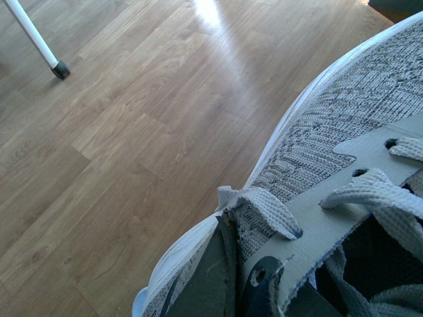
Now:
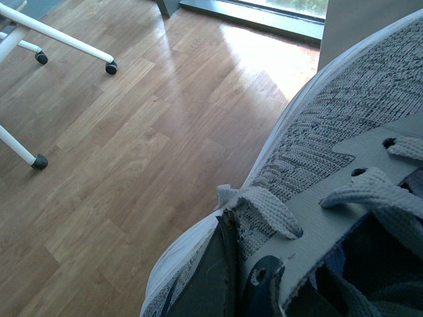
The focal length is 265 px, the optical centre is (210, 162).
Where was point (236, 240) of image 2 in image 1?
on the gripper
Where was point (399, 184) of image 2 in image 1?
on the gripper
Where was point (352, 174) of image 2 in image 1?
on the gripper
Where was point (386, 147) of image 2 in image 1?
on the gripper
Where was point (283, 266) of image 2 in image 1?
on the gripper
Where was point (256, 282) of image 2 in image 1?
on the gripper
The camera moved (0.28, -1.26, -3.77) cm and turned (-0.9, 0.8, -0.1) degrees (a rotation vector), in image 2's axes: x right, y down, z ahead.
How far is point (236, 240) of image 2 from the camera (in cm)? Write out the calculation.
In image 1: it moves with the camera, so can't triangulate
Estimated depth ≈ 7.9 cm
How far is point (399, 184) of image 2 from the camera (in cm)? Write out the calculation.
In image 1: it moves with the camera, so can't triangulate
Estimated depth ≈ 7.0 cm
